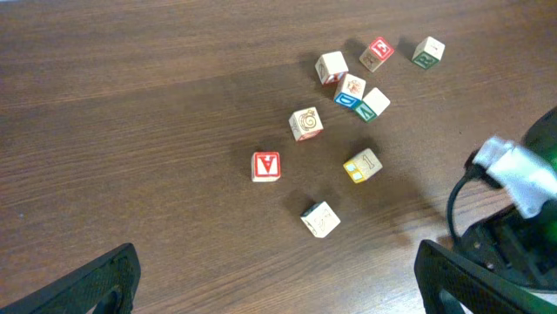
> In this image, is the green-marked cube seen at <428, 53> less than 7 inches from the tips of the fingers? (yes/no)
No.
